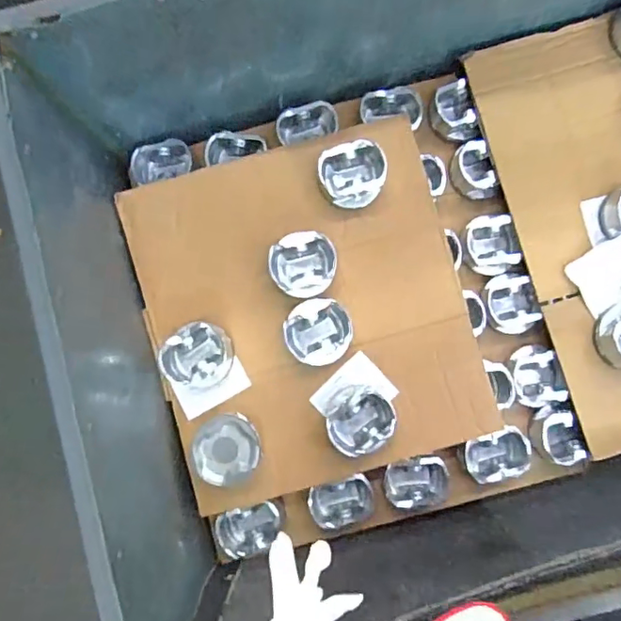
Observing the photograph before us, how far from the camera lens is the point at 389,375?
31.86 inches

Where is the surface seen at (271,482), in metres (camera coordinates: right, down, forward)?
(-0.057, 0.251, 0.780)

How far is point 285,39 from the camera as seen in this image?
0.693 meters

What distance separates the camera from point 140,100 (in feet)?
2.426

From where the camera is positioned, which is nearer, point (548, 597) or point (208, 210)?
point (548, 597)

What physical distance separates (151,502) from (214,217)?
0.409 metres

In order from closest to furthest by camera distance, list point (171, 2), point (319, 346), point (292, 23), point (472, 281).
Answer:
point (171, 2)
point (292, 23)
point (319, 346)
point (472, 281)

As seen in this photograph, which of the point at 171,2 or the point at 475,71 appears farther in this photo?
the point at 475,71

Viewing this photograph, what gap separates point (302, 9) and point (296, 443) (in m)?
0.575

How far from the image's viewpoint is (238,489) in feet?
2.552

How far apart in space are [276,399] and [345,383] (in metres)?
0.106

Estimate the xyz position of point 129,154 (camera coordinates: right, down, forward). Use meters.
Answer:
(-0.286, -0.246, 0.850)

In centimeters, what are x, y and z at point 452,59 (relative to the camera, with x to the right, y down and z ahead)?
(22.4, -39.7, 84.6)

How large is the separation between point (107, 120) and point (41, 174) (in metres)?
0.212

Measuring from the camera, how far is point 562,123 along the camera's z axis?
0.818m

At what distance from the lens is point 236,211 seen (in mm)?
804

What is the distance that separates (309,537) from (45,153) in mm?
644

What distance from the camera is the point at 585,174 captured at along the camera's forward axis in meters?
0.816

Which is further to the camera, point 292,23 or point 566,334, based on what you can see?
point 566,334

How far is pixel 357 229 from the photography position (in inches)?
31.91

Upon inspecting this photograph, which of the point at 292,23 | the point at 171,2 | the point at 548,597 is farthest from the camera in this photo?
the point at 292,23

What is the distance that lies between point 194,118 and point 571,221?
0.595 meters

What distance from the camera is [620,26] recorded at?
0.815m
